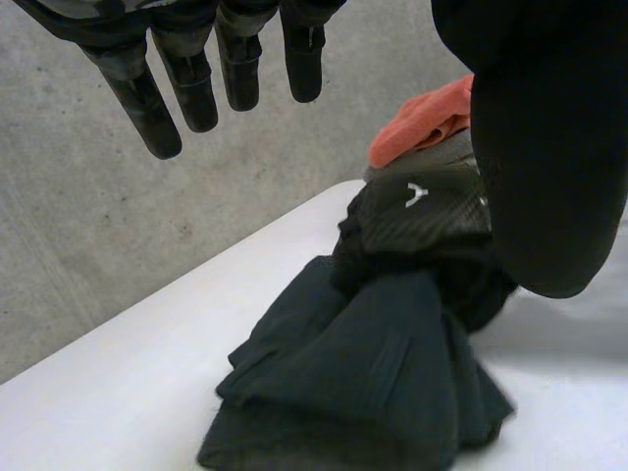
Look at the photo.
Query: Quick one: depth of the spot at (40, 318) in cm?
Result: 56.5
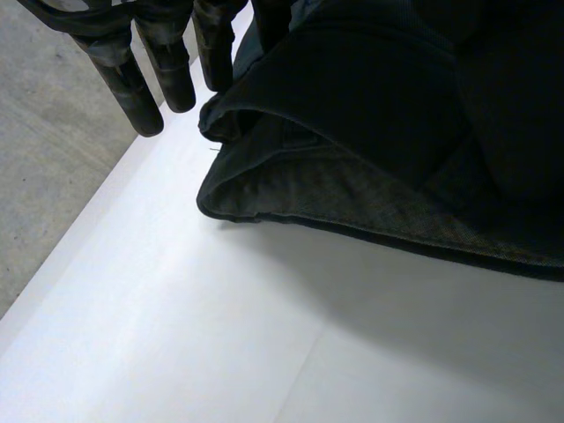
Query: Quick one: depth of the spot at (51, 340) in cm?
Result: 29.3
